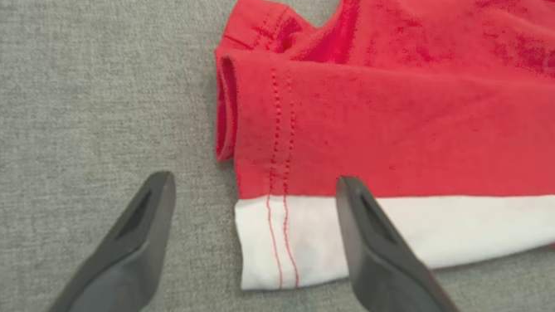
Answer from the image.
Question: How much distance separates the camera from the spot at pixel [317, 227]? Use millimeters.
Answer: 129 millimeters

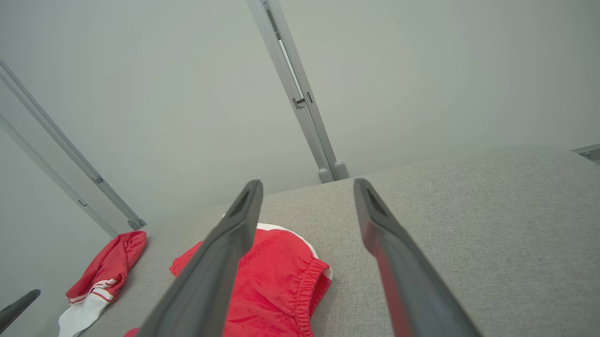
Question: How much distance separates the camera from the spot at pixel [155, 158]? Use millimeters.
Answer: 867 millimeters

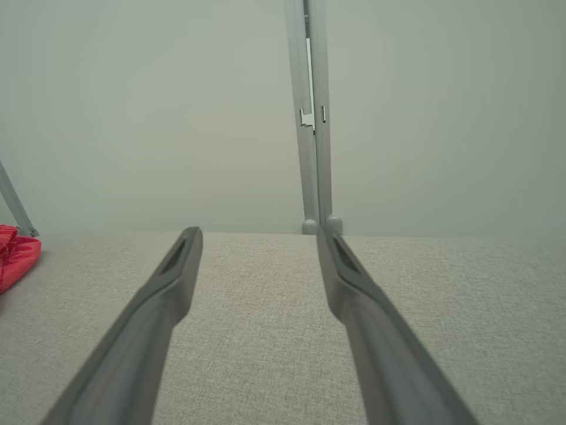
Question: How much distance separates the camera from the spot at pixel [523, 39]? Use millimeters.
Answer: 500 millimeters

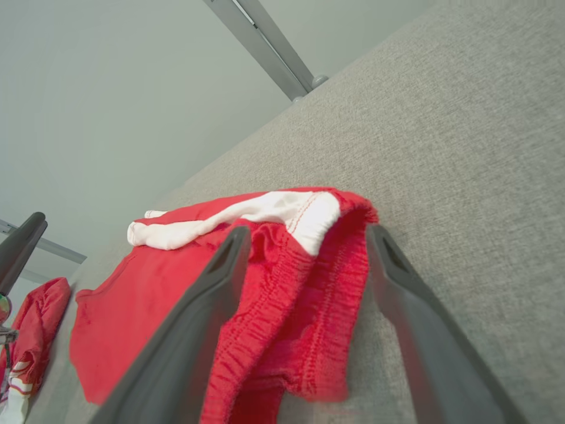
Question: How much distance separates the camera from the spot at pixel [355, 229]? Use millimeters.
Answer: 133 millimeters

